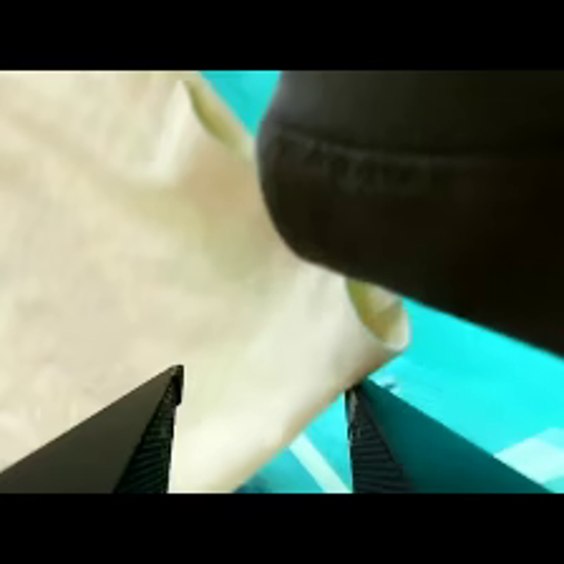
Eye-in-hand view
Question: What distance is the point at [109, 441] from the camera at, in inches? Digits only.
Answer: 4.6

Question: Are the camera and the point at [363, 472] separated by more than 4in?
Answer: yes

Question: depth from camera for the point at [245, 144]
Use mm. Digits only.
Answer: 165

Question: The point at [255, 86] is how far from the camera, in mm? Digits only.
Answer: 158

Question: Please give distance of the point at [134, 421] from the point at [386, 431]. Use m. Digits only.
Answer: 0.055

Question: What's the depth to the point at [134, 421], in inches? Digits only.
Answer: 5.0

